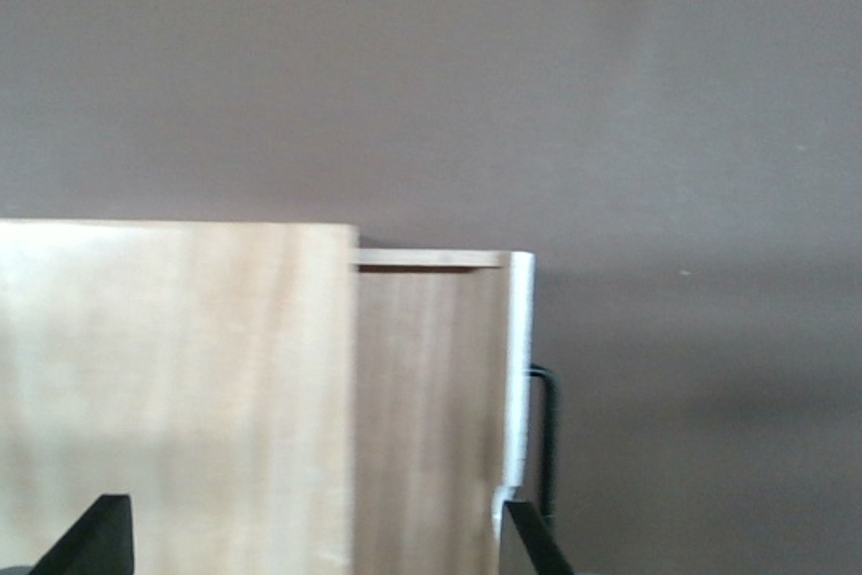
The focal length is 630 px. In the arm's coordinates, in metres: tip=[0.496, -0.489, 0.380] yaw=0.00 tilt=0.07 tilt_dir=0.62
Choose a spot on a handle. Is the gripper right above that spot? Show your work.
Handle: at (548, 423)
Going straight down, the gripper lands at: (320, 397)
Offset right in the image ≈ 0.202 m
Offset up in the image ≈ -0.074 m
Image right, in the arm's axes = (cos(yaw), sin(yaw)) = (cos(0.00), sin(0.00)) = (1.000, 0.000)
Image up, in the arm's axes = (-sin(yaw), cos(yaw)) = (0.000, 1.000)
Move = offset right * image right + offset up * image up = 0.202 * (1.000, 0.000) + (-0.074) * (0.000, 1.000) = (0.202, -0.074) m
New position = tip + move = (0.496, -0.489) + (0.202, -0.074) = (0.698, -0.563) m
Length of the move = sqrt(0.202^2 + (-0.074)^2) = 0.215 m
Lined up (within 0.02 m)? 0.215 >= 0.02, so no
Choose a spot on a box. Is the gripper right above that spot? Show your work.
Box: at (108, 423)
Going straight down, the gripper lands at: (320, 397)
Offset right in the image ≈ -0.115 m
Offset up in the image ≈ -0.011 m
Image right, in the arm's axes = (cos(yaw), sin(yaw)) = (cos(0.00), sin(0.00)) = (1.000, 0.000)
Image up, in the arm's axes = (-sin(yaw), cos(yaw)) = (0.000, 1.000)
Move = offset right * image right + offset up * image up = -0.115 * (1.000, 0.000) + (-0.011) * (0.000, 1.000) = (-0.115, -0.011) m
New position = tip + move = (0.496, -0.489) + (-0.115, -0.011) = (0.381, -0.500) m
Length of the move = sqrt((-0.115)^2 + (-0.011)^2) = 0.116 m
Lined up (within 0.02 m)? 0.116 >= 0.02, so no
